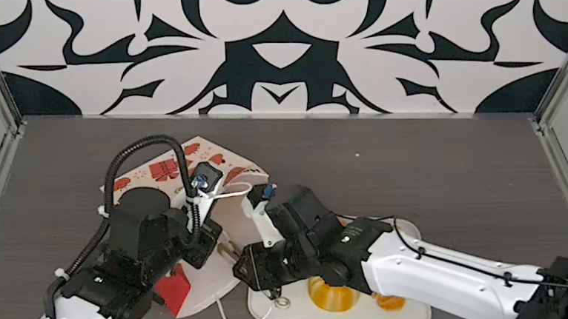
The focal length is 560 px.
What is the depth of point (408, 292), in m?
0.60
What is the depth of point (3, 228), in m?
1.08
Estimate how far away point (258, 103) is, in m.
1.25
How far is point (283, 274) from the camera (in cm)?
75.9
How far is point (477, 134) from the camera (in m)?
1.25
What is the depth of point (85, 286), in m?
0.60
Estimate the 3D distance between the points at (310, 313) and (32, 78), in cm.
76.5
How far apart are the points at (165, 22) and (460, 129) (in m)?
0.69
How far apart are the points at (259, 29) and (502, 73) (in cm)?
53.0
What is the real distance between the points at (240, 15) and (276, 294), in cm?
55.8
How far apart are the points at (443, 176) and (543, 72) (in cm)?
31.3
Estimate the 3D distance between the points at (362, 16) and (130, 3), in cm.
44.7
